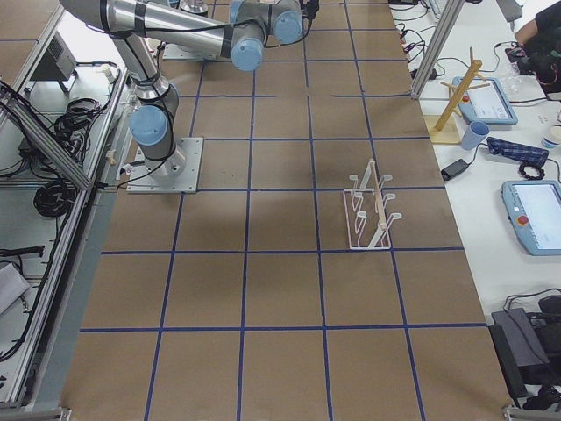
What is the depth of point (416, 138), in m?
1.297
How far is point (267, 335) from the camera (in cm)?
93.3
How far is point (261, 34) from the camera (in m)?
0.809
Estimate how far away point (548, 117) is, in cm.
144.6
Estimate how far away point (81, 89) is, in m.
2.408
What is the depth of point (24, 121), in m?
1.491
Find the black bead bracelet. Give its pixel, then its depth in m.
(526, 170), 1.305 m
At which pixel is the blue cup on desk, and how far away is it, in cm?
(477, 131), 130.5 cm
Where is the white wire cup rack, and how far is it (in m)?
(368, 222), 1.110 m
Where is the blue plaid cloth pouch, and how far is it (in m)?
(510, 151), 1.308 m
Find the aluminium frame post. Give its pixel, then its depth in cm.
(449, 17), 110.3 cm
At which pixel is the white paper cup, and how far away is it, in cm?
(550, 144), 133.3 cm
